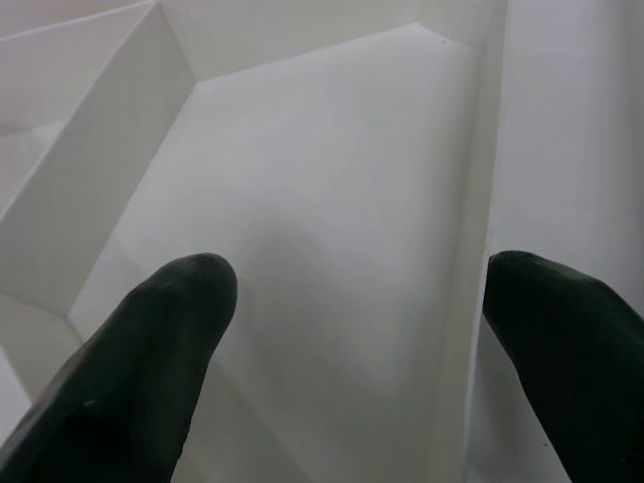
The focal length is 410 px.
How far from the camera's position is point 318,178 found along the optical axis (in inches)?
6.21

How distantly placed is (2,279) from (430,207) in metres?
0.134

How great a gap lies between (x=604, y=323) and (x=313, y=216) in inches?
3.82

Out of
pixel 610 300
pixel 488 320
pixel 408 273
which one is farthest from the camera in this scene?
pixel 408 273

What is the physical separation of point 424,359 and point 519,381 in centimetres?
2.4

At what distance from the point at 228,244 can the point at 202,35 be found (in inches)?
4.68

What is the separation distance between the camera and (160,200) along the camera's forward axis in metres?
0.167

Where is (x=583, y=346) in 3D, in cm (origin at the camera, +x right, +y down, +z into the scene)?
(4.2, 1.7, 6.6)

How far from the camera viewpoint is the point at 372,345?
11.1cm

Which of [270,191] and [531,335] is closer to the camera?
[531,335]

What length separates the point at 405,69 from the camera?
192 millimetres

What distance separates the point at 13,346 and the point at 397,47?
0.630 ft

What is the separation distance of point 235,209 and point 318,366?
72 millimetres

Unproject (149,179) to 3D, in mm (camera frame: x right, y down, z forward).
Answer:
(-76, -26, 176)

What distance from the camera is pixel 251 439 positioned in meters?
0.100

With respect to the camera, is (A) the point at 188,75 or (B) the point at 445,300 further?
(A) the point at 188,75

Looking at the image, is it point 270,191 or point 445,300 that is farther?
point 270,191

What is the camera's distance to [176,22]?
0.645 feet

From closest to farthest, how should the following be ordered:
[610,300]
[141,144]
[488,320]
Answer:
[610,300] < [488,320] < [141,144]

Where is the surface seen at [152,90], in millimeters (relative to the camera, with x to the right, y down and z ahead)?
(-79, -68, 186)

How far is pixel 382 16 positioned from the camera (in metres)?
0.200

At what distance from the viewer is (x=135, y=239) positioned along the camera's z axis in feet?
0.504

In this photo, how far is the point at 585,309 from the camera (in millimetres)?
67
